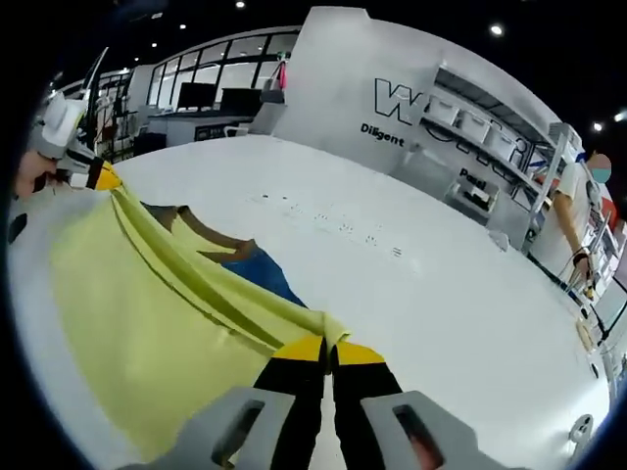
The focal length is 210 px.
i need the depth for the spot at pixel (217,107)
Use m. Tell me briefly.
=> Roughly 2.8 m.
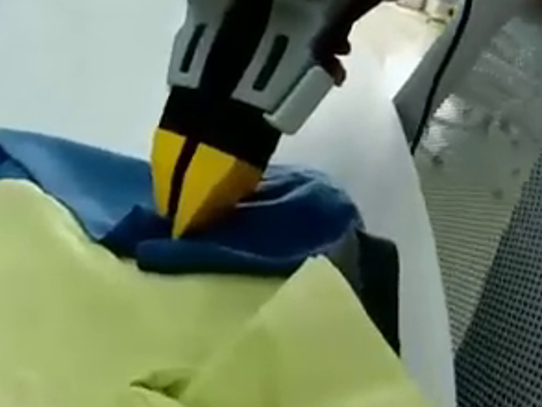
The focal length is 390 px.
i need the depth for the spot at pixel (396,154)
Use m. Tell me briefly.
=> Roughly 0.3 m.
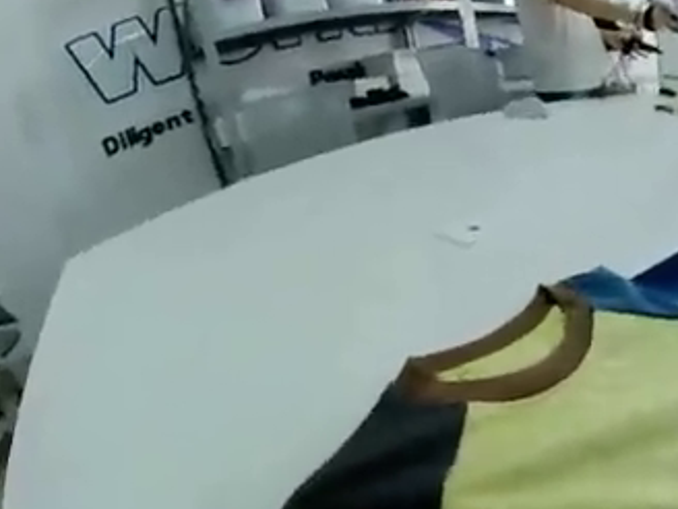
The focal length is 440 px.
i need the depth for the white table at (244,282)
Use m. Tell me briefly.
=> Roughly 0.4 m.
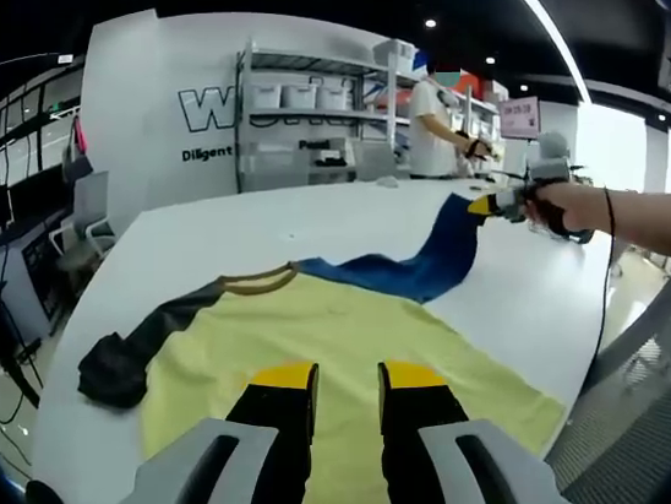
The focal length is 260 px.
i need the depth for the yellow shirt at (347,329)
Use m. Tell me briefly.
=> Roughly 0.3 m.
